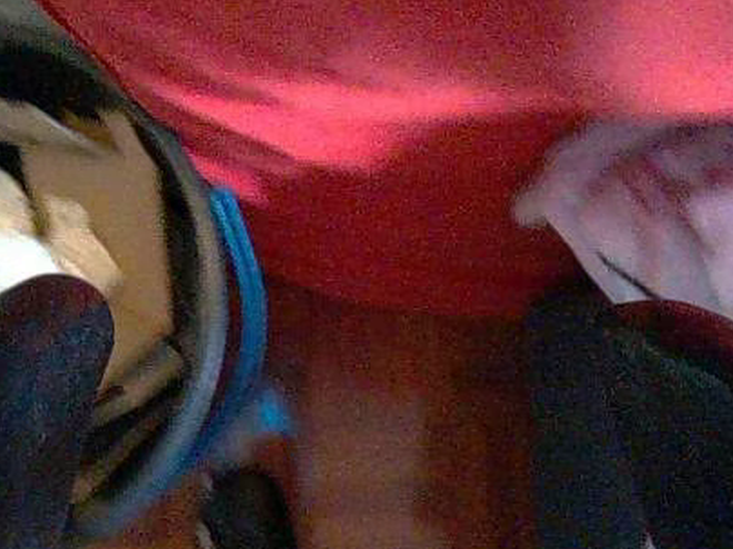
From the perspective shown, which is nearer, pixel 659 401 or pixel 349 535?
pixel 659 401

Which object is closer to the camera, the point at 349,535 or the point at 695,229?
the point at 695,229

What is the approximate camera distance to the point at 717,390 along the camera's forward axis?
81 mm

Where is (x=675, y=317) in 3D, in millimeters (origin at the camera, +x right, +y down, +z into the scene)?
(38, 5, 95)

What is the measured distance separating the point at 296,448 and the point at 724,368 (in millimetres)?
592

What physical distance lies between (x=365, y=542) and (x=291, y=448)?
0.104 m

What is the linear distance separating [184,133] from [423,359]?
372 mm

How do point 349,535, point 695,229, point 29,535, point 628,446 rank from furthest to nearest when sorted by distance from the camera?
point 349,535
point 695,229
point 628,446
point 29,535

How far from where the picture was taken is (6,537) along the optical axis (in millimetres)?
68

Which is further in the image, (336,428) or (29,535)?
(336,428)

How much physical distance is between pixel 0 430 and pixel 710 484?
0.241 feet

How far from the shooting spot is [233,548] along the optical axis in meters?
0.604

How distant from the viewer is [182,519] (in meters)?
0.624

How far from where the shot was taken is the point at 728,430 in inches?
3.14

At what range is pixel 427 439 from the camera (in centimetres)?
65.9

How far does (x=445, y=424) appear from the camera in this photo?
0.660 meters

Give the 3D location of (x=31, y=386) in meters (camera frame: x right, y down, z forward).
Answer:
(-0.035, 0.012, 0.073)

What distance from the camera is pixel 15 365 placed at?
7.4 centimetres

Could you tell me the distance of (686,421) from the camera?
87 millimetres

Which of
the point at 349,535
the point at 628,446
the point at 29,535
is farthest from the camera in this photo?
the point at 349,535

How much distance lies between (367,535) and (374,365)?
149mm

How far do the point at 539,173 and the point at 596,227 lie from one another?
39 millimetres

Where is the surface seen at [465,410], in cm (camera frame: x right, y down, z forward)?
(8.6, 12.0, 66.2)
